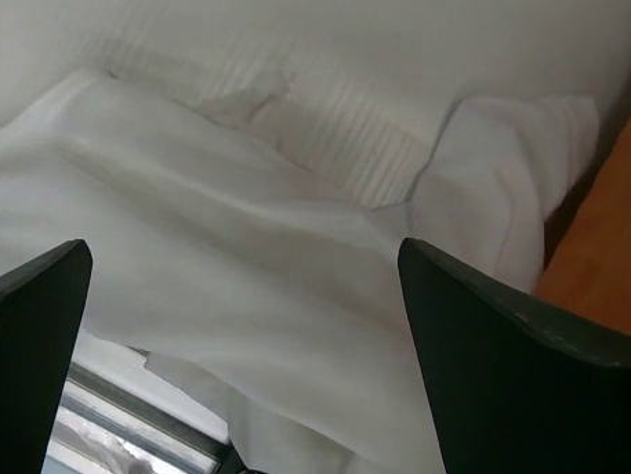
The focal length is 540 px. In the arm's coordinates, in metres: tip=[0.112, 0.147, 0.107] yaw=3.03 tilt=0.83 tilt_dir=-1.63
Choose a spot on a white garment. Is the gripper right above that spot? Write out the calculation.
White garment: pixel (240, 268)
Where the gripper would land: (257, 219)
Error right in the picture ~ -0.006 m
Error up in the picture ~ -0.019 m
Picture right, in the arm's axes = (cos(yaw), sin(yaw)) = (cos(3.03), sin(3.03)) = (-0.994, 0.111)
Picture up, in the arm's axes = (-sin(yaw), cos(yaw)) = (-0.111, -0.994)
Move = error right * picture right + error up * picture up = -0.006 * (-0.994, 0.111) + (-0.019) * (-0.111, -0.994) = (0.008, 0.018) m
Goal = tip + move = (0.112, 0.147) + (0.008, 0.018) = (0.120, 0.165) m
Distance to move = sqrt(0.008**2 + 0.018**2) = 0.01970 m
Lined up (within 0.02 m)? 0.01970 < 0.02, so yes
